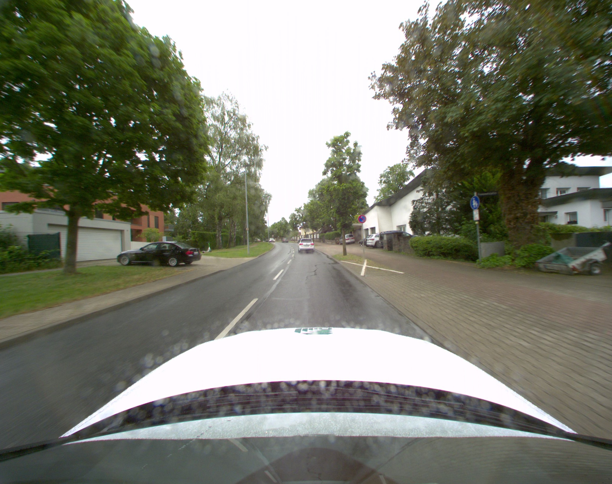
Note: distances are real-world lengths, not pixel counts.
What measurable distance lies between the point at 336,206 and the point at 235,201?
40.0 ft

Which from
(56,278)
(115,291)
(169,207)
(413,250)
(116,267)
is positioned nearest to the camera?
(115,291)

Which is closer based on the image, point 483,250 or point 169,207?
point 483,250

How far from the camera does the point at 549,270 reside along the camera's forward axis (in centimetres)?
799

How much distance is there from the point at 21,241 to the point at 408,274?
20.0 m

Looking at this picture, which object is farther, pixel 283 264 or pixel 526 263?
pixel 283 264

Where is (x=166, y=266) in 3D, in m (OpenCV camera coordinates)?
(-7.95, 1.40, 12.62)

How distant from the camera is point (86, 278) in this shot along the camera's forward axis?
8.50m

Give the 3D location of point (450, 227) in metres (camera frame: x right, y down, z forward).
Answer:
(9.29, -0.85, 15.22)

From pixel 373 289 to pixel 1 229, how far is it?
61.5 ft

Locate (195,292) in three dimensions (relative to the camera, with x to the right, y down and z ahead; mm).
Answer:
(-3432, 1535, 6834)

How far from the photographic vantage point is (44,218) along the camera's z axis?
13175mm

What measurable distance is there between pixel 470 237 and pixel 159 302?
52.5 ft

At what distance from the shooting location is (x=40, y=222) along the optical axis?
12953 millimetres

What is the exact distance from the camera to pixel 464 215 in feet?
49.2

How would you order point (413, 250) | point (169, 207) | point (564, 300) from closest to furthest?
point (564, 300) < point (169, 207) < point (413, 250)

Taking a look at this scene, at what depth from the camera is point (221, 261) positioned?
608 inches

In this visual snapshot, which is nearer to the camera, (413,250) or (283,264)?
(283,264)

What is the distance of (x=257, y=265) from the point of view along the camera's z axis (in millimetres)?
13385

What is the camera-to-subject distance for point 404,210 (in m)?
28.1

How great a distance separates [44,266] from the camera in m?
11.5

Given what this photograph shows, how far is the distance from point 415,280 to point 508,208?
6.16 meters

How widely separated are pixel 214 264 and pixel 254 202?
20.5m
